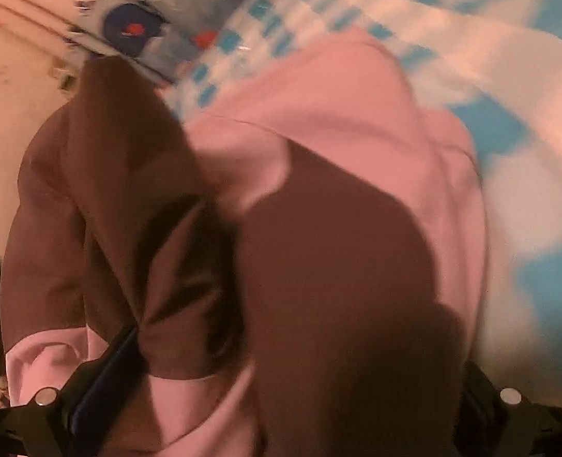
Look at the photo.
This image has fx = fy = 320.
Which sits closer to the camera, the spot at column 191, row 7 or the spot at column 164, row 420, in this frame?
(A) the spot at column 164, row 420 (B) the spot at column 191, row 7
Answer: A
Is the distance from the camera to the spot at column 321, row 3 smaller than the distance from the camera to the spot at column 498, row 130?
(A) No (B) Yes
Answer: A
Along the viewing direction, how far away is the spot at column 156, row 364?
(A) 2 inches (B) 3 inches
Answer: B
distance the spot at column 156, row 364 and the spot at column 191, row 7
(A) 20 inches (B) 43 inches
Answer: B
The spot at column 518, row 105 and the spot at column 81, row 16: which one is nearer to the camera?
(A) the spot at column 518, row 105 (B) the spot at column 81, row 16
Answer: A
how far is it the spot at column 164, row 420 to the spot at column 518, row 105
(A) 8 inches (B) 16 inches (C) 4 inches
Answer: A
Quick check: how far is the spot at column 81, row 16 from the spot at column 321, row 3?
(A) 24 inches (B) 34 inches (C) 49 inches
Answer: B
